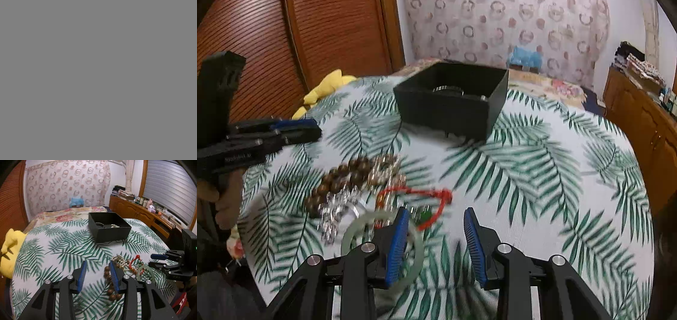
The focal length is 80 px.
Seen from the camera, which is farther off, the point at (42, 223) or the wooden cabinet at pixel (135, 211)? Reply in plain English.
The wooden cabinet at pixel (135, 211) lies farther out.
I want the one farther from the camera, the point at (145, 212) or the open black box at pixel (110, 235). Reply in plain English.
The point at (145, 212) is further.
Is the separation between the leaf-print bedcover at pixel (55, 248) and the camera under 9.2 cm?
no
